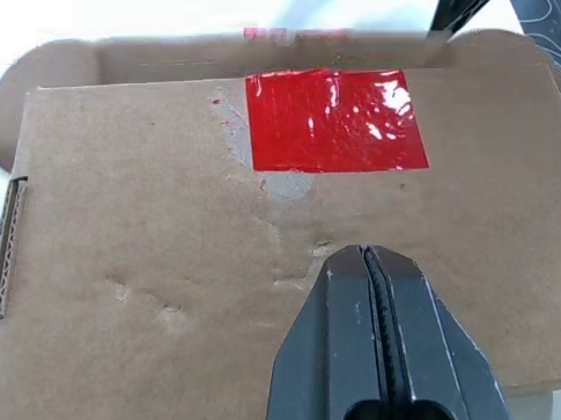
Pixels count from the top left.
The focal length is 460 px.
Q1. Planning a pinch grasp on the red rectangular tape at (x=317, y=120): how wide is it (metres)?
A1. 0.041 m

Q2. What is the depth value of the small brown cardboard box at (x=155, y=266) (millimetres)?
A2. 92 mm

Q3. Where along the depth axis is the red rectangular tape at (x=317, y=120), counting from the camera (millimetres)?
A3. 111 mm

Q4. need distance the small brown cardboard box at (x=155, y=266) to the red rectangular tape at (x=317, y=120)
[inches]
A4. 2.0 in

